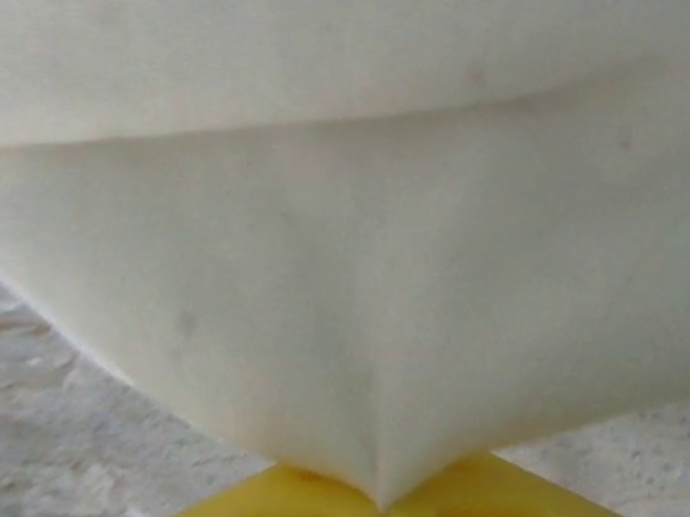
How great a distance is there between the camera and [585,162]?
9.4 centimetres

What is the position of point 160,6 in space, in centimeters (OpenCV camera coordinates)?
(-2.6, -3.6, 9.9)

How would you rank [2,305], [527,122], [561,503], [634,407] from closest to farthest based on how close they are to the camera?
[561,503], [527,122], [634,407], [2,305]

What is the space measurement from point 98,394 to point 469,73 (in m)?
0.108

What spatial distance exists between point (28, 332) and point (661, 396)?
121 millimetres

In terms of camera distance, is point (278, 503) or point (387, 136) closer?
point (278, 503)

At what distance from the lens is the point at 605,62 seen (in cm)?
8.9

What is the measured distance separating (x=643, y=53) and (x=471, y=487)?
0.057m

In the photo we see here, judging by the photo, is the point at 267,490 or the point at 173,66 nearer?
the point at 267,490

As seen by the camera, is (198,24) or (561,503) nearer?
(561,503)

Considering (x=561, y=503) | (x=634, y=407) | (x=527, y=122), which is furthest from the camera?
(x=634, y=407)

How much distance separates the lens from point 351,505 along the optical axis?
0.074 metres

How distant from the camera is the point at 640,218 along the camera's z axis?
3.82 inches

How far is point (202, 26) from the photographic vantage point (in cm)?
9.9

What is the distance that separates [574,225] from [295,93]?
0.142ft

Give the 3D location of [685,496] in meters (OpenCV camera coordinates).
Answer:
(0.064, 0.044, 0.133)

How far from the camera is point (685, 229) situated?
0.320 feet

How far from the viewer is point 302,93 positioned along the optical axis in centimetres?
9.9

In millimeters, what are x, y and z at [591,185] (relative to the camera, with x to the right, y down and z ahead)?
(34, -10, 95)

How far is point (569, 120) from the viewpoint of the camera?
0.092 metres

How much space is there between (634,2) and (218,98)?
2.30 inches

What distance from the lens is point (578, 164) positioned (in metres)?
0.094
